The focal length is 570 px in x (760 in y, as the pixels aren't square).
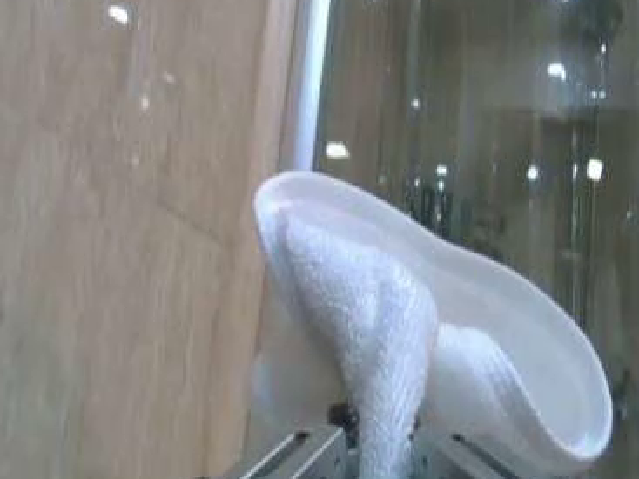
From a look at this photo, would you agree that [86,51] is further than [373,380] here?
Yes

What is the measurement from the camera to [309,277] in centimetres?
19.3

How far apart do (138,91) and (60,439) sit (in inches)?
6.91

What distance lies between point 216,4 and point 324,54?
0.199 meters

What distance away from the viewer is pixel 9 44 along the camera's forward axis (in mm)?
299

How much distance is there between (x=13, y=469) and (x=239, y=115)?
11.54 inches

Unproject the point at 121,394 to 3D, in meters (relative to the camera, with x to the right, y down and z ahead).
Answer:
(-0.135, 0.080, 0.399)

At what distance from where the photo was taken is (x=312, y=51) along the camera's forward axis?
66.0 centimetres

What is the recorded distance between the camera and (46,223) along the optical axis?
328mm

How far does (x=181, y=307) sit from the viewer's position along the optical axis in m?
0.464

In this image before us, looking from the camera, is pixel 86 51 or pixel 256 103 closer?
pixel 86 51

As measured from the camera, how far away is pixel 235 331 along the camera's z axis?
551 millimetres

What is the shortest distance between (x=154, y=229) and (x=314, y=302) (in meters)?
0.261

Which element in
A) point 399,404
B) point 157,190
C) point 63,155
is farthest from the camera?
point 157,190

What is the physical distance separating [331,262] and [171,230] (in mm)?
275

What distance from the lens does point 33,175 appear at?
0.318 metres

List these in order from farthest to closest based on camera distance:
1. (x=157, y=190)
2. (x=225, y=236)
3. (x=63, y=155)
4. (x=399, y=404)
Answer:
(x=225, y=236) → (x=157, y=190) → (x=63, y=155) → (x=399, y=404)

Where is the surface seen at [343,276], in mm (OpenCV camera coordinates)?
(9, 9, 189)

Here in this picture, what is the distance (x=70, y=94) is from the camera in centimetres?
33.9

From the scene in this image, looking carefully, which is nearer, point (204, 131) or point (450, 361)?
point (450, 361)

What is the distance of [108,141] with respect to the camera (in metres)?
0.372

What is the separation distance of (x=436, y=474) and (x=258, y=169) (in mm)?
448

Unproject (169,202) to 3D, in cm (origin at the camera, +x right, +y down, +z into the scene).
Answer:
(-11.1, -2.0, 43.7)
